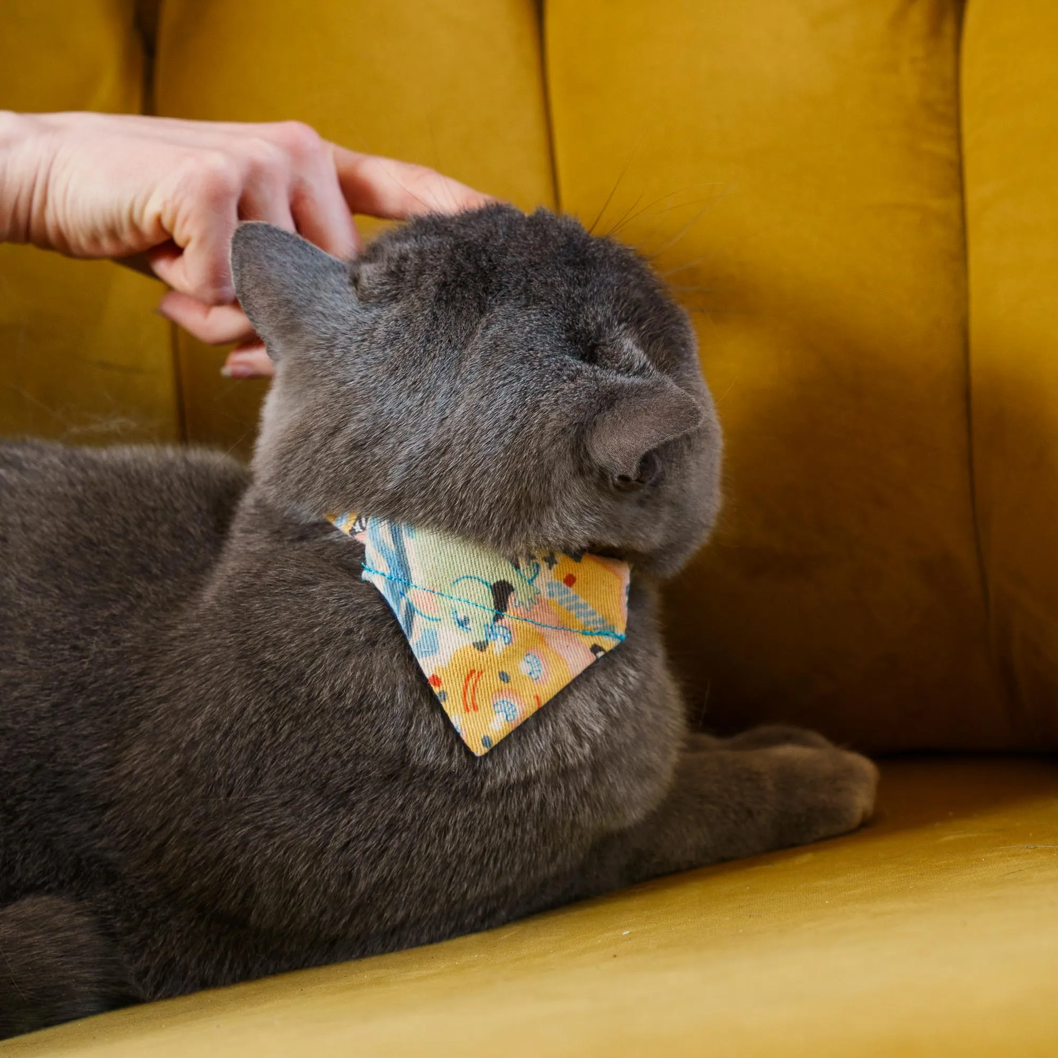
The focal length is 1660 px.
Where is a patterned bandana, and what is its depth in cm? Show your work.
Location: (492, 619)
Opposite edges: (327, 517), (593, 659)
Span in pixels = sqrt((593 - 327)^2 + (659 - 517)^2) = 302 px
Physical span: about 7.3 cm
Depth = focal length * physical span / span in pixels = 1660 * 7.3 / 302 = 40.1 cm
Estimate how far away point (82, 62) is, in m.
0.534
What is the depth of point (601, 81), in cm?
53.4
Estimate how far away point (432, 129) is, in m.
0.539
